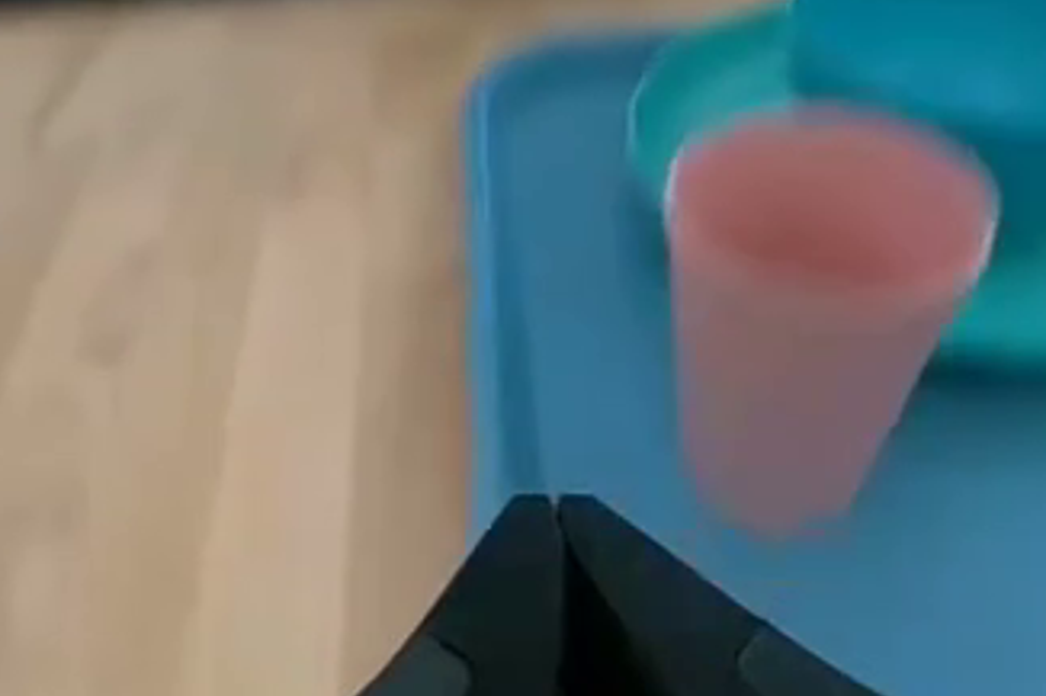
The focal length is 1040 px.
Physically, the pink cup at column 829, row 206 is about 4.8in in length.
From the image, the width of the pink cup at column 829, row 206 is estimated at 2.8in.
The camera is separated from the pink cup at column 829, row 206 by 11.6in.
